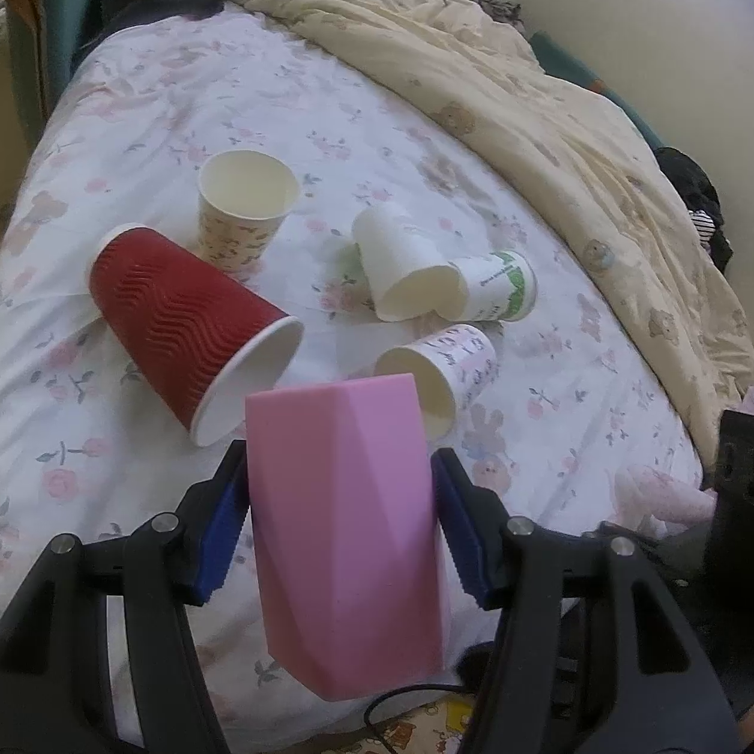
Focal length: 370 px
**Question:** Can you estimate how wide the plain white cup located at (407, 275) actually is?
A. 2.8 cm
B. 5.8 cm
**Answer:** B

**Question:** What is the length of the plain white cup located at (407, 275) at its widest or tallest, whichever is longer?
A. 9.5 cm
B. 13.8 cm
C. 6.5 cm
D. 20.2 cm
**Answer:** A

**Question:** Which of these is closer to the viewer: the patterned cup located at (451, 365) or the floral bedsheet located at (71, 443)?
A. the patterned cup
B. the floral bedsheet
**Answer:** B

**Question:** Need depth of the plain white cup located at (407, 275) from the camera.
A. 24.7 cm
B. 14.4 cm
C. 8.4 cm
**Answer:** A

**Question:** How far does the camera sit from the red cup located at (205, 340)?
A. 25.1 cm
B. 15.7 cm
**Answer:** B

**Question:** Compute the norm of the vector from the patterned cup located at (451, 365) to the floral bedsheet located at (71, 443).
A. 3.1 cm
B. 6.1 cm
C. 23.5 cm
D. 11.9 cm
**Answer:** C

